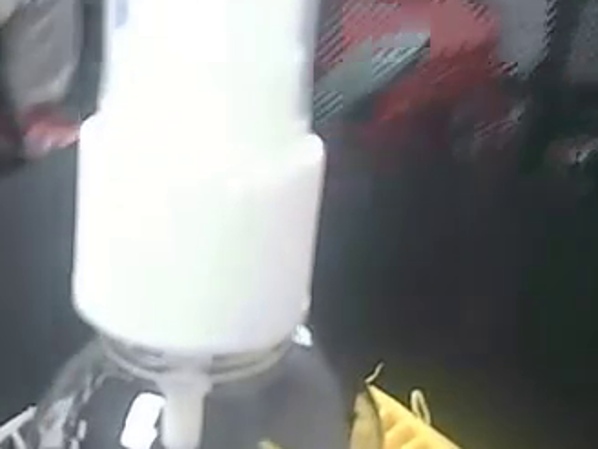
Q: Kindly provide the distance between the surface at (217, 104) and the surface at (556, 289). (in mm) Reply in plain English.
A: The surface at (217, 104) and the surface at (556, 289) sit about 346mm from each other.
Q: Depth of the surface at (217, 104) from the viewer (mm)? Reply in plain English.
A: In camera coordinates, the surface at (217, 104) has a depth of 78mm.
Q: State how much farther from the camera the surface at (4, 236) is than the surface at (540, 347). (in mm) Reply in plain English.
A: Along the optical axis, the surface at (4, 236) is offset behind the surface at (540, 347) by 103mm.
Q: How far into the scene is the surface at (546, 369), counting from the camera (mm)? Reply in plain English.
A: Seen from the camera, the surface at (546, 369) lies at a depth of 351mm.
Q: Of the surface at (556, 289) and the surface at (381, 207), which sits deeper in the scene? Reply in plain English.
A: Of the surface at (556, 289) and the surface at (381, 207), the one farther from the camera is the surface at (381, 207).
